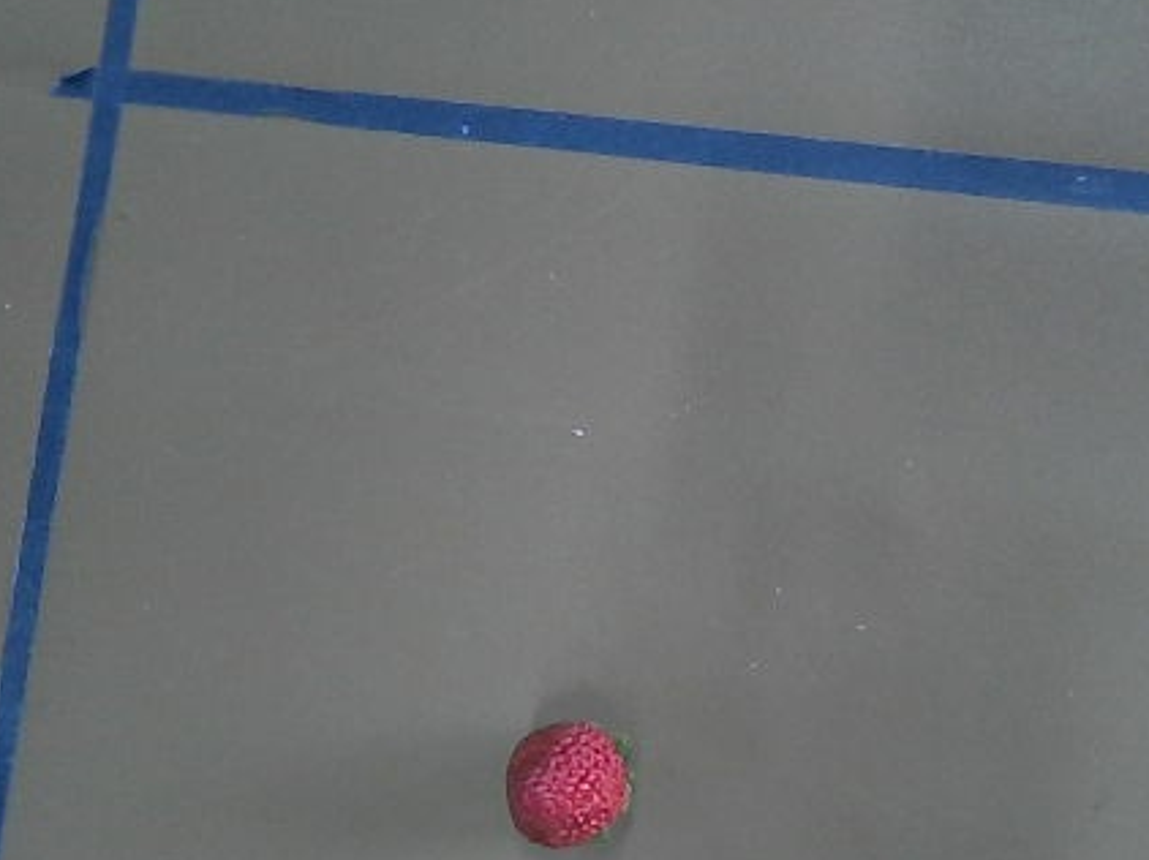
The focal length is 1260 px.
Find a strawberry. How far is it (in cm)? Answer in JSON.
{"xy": [570, 785], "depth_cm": 30.9}
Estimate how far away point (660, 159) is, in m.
0.331
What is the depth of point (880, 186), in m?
0.320
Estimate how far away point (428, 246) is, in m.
0.344
